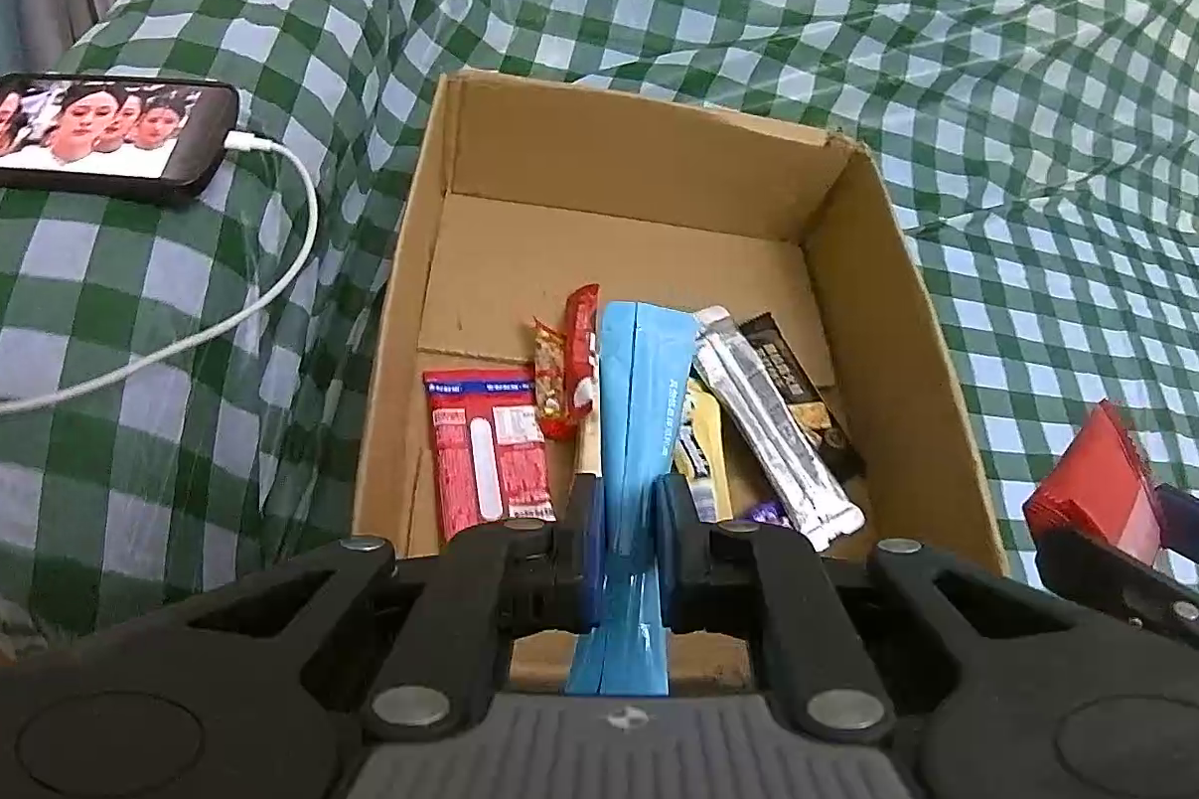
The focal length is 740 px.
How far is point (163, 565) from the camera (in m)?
0.232
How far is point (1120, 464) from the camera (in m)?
0.178
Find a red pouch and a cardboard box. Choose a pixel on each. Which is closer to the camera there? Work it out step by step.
Red pouch: at (491, 456), depth ~ 36.4 cm
Cardboard box: at (540, 187), depth ~ 48.3 cm
Depths: 36.4 < 48.3
Closer: red pouch
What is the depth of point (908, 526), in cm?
36.2
